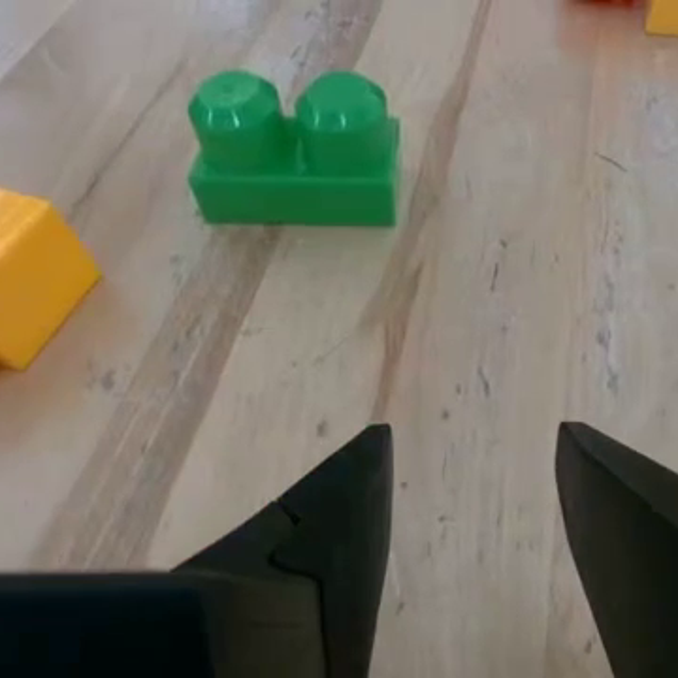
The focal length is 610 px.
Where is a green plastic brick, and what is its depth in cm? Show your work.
Location: (304, 168)
Endpoints: (202, 148), (396, 148)
Size in pixels = 396 - 202 = 194 px
Real size: about 5.7 cm
Depth = focal length * real size / size in pixels = 610 * 5.7 / 194 = 17.9 cm
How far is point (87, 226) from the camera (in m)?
0.201
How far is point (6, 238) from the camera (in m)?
0.157
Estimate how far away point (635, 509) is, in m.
0.075
